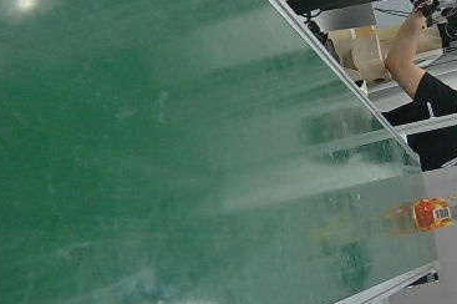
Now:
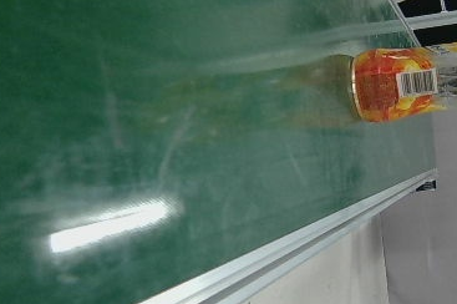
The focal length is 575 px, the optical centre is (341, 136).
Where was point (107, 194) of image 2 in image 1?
[240, 274]
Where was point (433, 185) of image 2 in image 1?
[436, 276]
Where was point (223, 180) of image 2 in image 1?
[286, 267]
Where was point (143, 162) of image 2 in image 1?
[252, 257]
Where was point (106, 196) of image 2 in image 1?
[240, 275]
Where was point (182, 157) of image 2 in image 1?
[267, 254]
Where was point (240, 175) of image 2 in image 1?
[294, 265]
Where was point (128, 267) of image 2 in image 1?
out of view
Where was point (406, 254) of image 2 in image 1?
out of view
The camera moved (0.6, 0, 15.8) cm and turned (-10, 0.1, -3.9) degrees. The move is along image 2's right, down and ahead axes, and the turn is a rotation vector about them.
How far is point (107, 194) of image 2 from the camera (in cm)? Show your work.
Match in image 1: (240, 274)
Lens distortion: small
Without the rotation = (240, 274) rotated by (10, -0.1, 3.9) degrees = (236, 164)
Shift in x = 236 − 107 = 129 px
Pixels from centre = 236 − 341 = -105 px
Depth = (focal length × move right − pixels from centre × move ahead) / shift = (575 × 0.6 − (-105) × 15.8) / 129 = (345 − (-1659)) / 129 = 2004 / 129 = 15.5 cm
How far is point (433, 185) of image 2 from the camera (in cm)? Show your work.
Match in image 1: (436, 276)
Lens distortion: small
Without the rotation = (436, 276) rotated by (10, -0.1, 3.9) degrees = (426, 179)
Shift in x = 426 − 433 = -7 px, too small to triangulate
Depth by eye ≈ 135.2 cm
